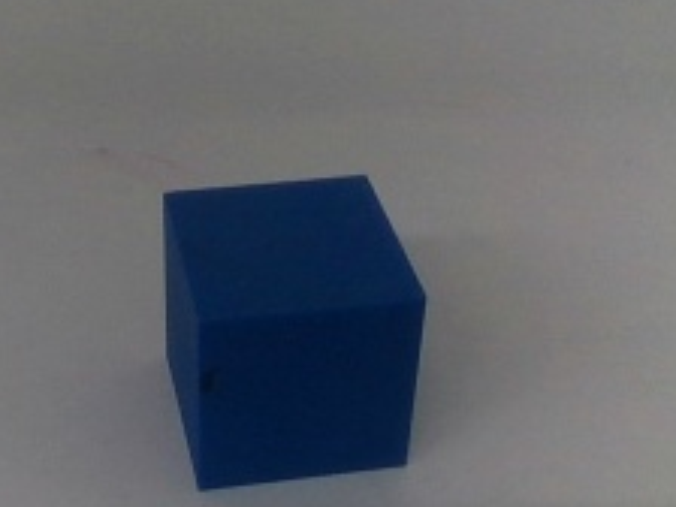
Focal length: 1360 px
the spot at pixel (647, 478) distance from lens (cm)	32.3
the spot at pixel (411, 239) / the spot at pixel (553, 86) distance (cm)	11.4
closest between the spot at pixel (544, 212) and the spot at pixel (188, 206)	spot at pixel (188, 206)
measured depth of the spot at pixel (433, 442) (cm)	33.0
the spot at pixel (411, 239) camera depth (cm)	40.1
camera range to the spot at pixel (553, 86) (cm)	48.6
